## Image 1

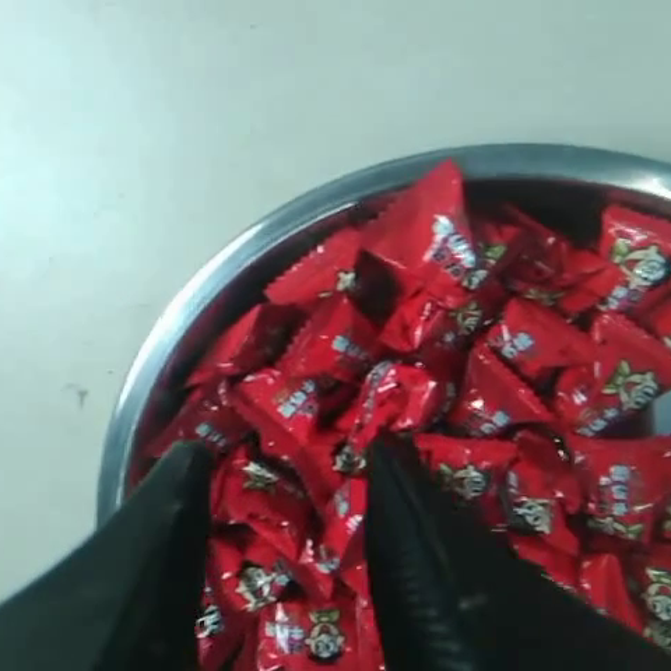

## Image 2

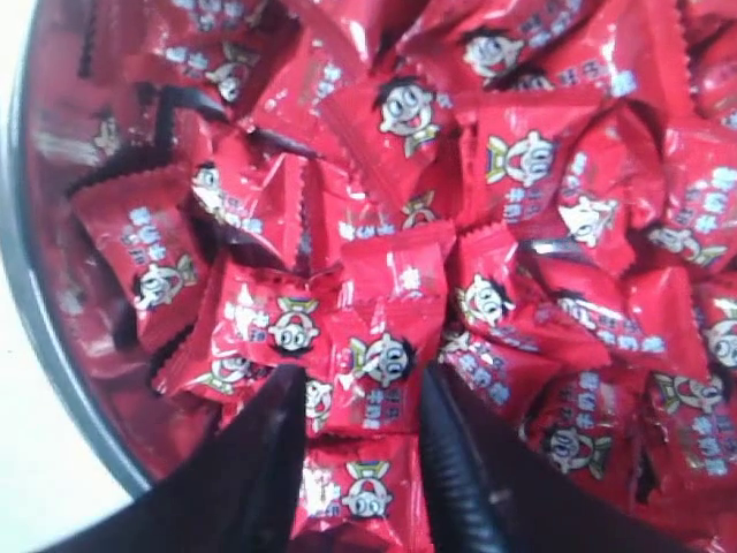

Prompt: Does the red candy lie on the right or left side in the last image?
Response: Left.

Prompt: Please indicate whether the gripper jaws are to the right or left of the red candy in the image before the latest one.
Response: Left.

